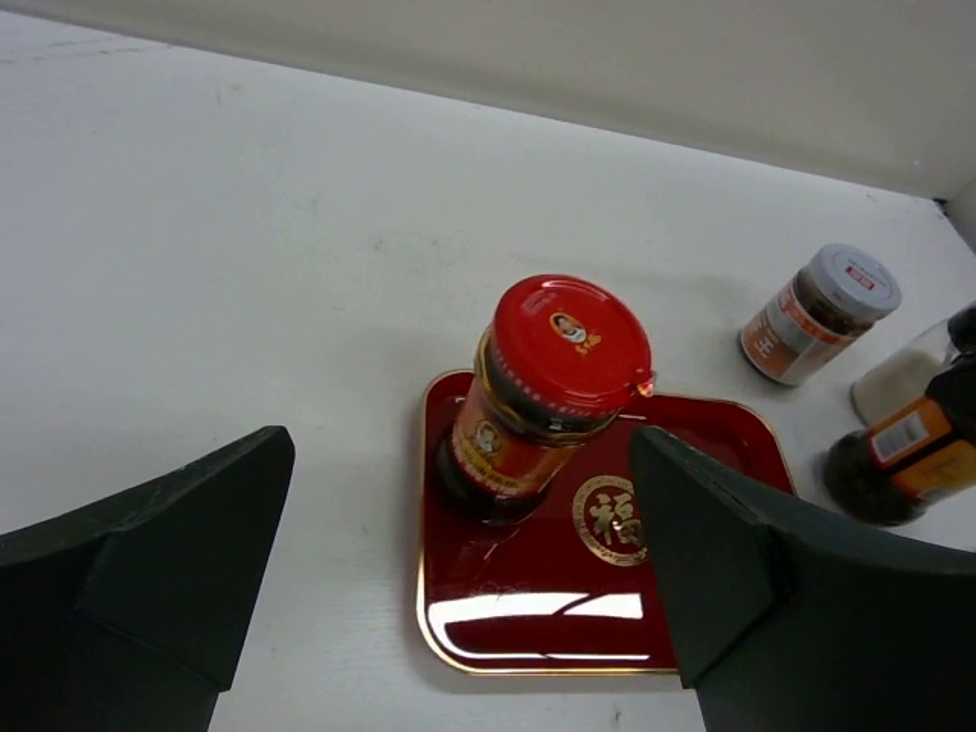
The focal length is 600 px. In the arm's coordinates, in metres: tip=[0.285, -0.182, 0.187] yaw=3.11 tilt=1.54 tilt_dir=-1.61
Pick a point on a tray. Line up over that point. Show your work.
Tray: at (610, 610)
Going straight down, the gripper lands at: (362, 624)
Offset right in the picture ≈ 0.130 m
Offset up in the picture ≈ 0.014 m
Picture right, in the arm's axes = (cos(yaw), sin(yaw)) = (cos(3.11), sin(3.11)) = (-1.000, 0.032)
Picture up, in the arm's axes = (-sin(yaw), cos(yaw)) = (-0.032, -1.000)
Move = offset right × picture right + offset up × picture up = 0.130 × (-1.000, 0.032) + 0.014 × (-0.032, -1.000) = (-0.130, -0.010) m
Goal = tip + move = (0.285, -0.182) + (-0.130, -0.010) = (0.155, -0.192) m
Distance to move = √((-0.130)² + (-0.010)²) = 0.130 m
Lined up to begin with (within 0.02 m)? 0.130 ≥ 0.02, so no
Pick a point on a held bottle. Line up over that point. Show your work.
Held bottle: at (900, 458)
Going straight down, the gripper lands at: (362, 624)
Offset right in the picture ≈ 0.301 m
Offset up in the picture ≈ 0.098 m
Picture right, in the arm's axes = (cos(yaw), sin(yaw)) = (cos(3.11), sin(3.11)) = (-1.000, 0.032)
Picture up, in the arm's axes = (-sin(yaw), cos(yaw)) = (-0.032, -1.000)
Move = offset right × picture right + offset up × picture up = 0.301 × (-1.000, 0.032) + 0.098 × (-0.032, -1.000) = (-0.304, -0.088) m
Goal = tip + move = (0.285, -0.182) + (-0.304, -0.088) = (-0.019, -0.270) m
Distance to move = √((-0.304)² + (-0.088)²) = 0.316 m
Lined up to begin with (within 0.02 m)? 0.316 ≥ 0.02, so no
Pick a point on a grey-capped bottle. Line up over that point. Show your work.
Grey-capped bottle: at (824, 313)
Going straight down, the gripper lands at: (362, 624)
Offset right in the picture ≈ 0.275 m
Offset up in the picture ≈ 0.196 m
Picture right, in the arm's axes = (cos(yaw), sin(yaw)) = (cos(3.11), sin(3.11)) = (-1.000, 0.032)
Picture up, in the arm's axes = (-sin(yaw), cos(yaw)) = (-0.032, -1.000)
Move = offset right × picture right + offset up × picture up = 0.275 × (-1.000, 0.032) + 0.196 × (-0.032, -1.000) = (-0.281, -0.187) m
Goal = tip + move = (0.285, -0.182) + (-0.281, -0.187) = (0.004, -0.369) m
Distance to move = √((-0.281)² + (-0.187)²) = 0.338 m
Lined up to begin with (within 0.02 m)? 0.338 ≥ 0.02, so no
